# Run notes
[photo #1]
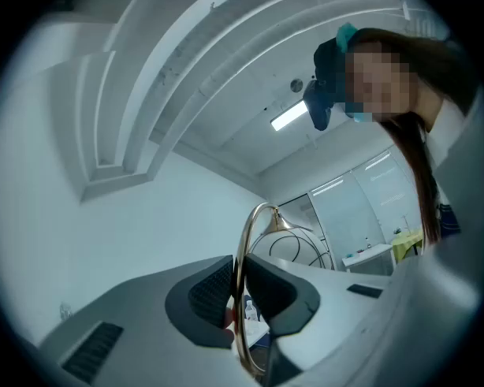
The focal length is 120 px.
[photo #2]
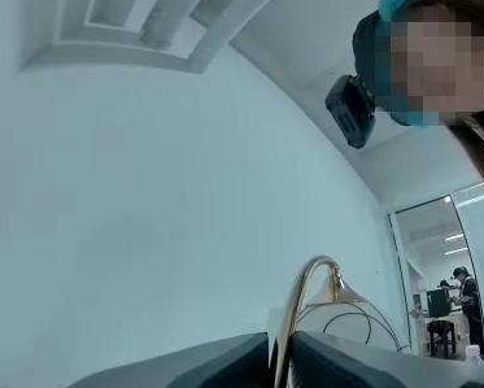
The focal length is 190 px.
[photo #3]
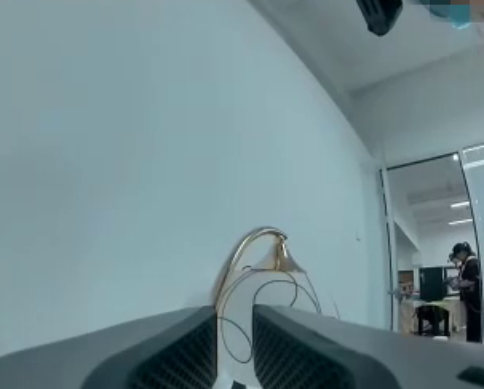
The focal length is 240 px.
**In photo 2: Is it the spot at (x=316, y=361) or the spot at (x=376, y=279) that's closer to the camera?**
The spot at (x=316, y=361) is closer.

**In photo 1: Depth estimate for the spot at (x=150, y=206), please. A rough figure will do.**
I'd say 3 ft.

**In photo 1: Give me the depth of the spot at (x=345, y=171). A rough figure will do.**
Roughly 6 ft.

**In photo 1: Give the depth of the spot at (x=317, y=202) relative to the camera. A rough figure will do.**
7 ft.

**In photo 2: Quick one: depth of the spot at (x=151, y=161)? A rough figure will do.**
The depth is 2 ft.

